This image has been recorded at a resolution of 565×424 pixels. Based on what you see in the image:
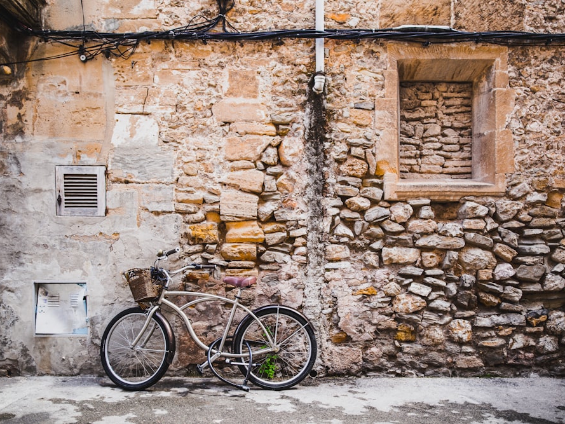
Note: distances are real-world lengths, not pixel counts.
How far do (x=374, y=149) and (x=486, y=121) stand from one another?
1.18 metres

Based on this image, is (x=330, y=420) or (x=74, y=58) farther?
(x=74, y=58)

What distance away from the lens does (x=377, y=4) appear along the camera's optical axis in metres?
4.40

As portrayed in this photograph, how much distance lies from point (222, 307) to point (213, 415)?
109 cm

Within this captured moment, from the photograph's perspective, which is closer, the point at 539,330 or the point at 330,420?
the point at 330,420

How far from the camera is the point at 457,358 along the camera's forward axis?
4307mm

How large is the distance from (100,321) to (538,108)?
4.78 metres

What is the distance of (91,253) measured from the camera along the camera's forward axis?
438cm

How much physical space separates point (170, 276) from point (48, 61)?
2.41 metres

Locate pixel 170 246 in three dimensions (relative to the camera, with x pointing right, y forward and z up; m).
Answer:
(-1.09, 4.35, -0.33)

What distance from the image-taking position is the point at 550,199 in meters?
4.40

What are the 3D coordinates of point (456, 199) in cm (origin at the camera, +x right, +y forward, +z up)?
(171, 439, 12)

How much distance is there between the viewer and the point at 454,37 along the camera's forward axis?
4.31 meters

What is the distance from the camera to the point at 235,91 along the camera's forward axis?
439cm

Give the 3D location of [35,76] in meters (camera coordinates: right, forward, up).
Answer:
(-2.40, 4.39, 1.31)

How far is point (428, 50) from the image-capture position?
436 cm

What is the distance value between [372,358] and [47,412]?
2.79 m

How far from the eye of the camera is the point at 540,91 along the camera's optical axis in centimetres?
442

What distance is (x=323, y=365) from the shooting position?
430 centimetres

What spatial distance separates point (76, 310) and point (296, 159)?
2.58m

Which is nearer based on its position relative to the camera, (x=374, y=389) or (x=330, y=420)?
(x=330, y=420)
